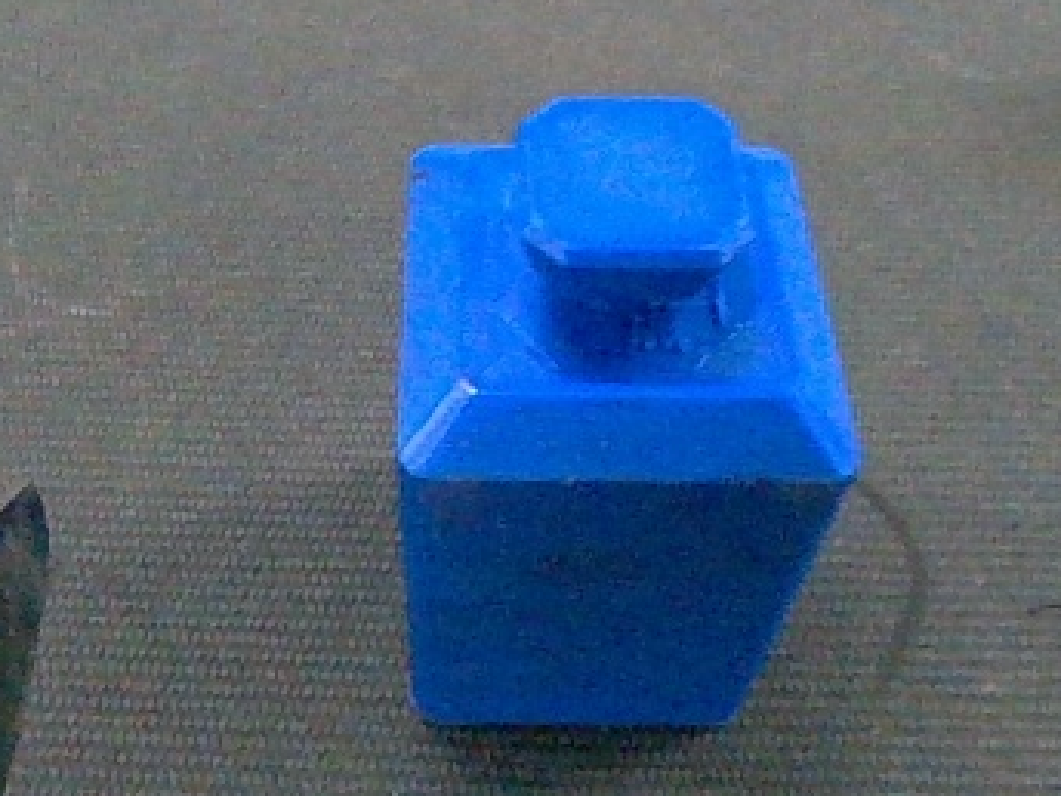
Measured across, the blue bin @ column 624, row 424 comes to 4.2cm.
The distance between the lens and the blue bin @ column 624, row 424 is 11.5cm.
